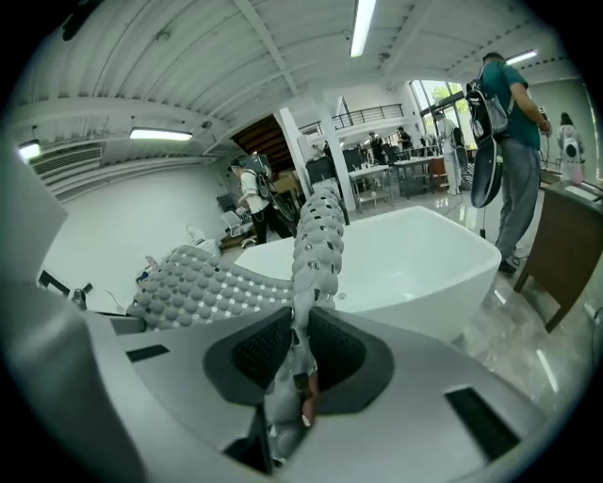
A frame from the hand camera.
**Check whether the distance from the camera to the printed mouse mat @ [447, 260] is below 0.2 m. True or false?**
No printed mouse mat visible

**I need to know: is point [358, 226] nearer the camera than point [431, 193] is? True or false?**
True

**point [214, 169] or point [310, 164] nearer to camera**
point [310, 164]

**Give the pixel coordinates of the mat.**
[203, 290]

